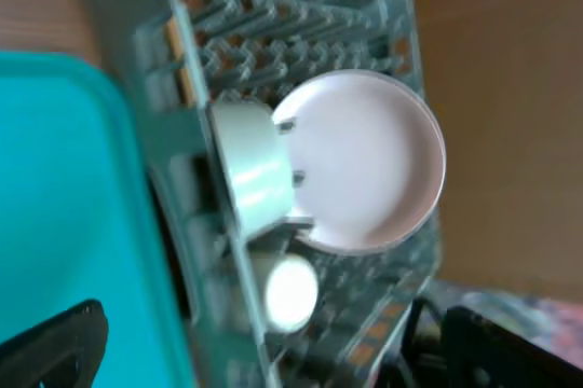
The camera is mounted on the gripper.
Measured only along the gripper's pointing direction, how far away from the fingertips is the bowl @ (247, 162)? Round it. around 17 centimetres
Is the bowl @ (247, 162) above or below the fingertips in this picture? above
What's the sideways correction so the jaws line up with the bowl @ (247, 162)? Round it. 2 centimetres to the left
